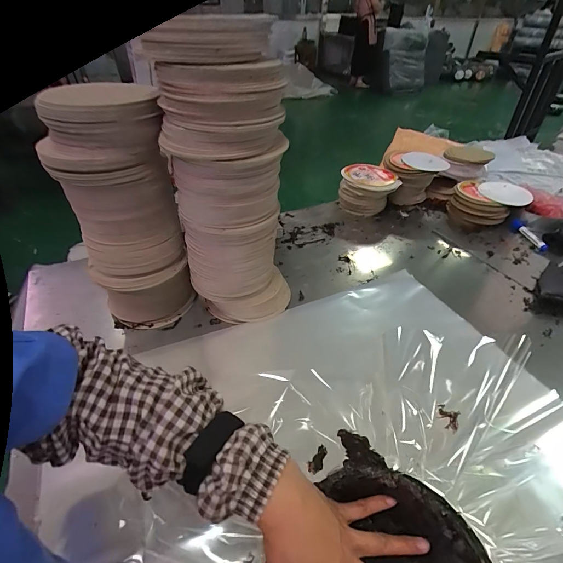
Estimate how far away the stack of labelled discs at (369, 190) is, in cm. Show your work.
Endpoints: (339, 184), (401, 183)
Real size ≈ 18.6 cm
Size in the image = √((401 - 339)² + (184 - 183)²) = 62 px
Focal length ≈ 330 px
Depth = focal length × real size / size in the image = 330 × 18.6 / 62 = 99.0 cm
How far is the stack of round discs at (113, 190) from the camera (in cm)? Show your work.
Endpoints: (90, 83), (134, 328)
Real size ≈ 40.6 cm
Size in the image = √((134 - 90)² + (328 - 83)²) = 249 px
Depth = focal length × real size / size in the image = 330 × 40.6 / 249 = 53.8 cm
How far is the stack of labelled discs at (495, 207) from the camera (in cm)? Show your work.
Endpoints: (446, 203), (531, 203)
Real size ≈ 24.7 cm
Size in the image = 531 - 446 = 85 px
Depth = focal length × real size / size in the image = 330 × 24.7 / 85 = 95.9 cm
